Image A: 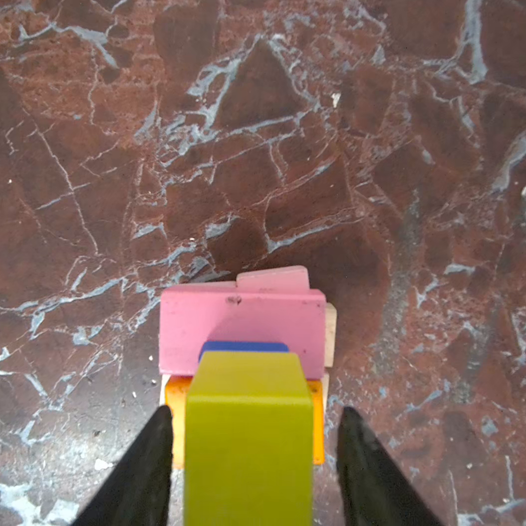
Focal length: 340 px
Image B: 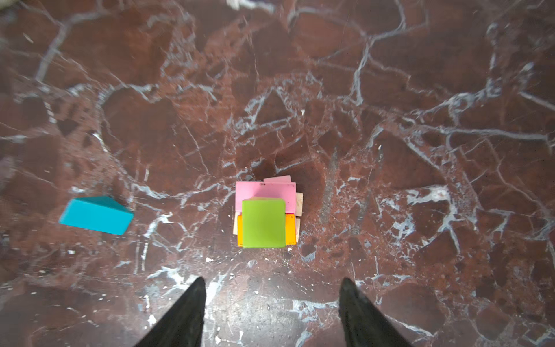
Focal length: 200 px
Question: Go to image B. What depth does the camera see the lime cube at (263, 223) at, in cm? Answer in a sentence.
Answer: I'd estimate 14.6 centimeters.

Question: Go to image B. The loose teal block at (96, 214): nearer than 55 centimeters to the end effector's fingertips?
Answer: Yes.

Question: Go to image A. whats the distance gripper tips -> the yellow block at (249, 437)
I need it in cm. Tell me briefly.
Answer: Roughly 1.9 centimeters.

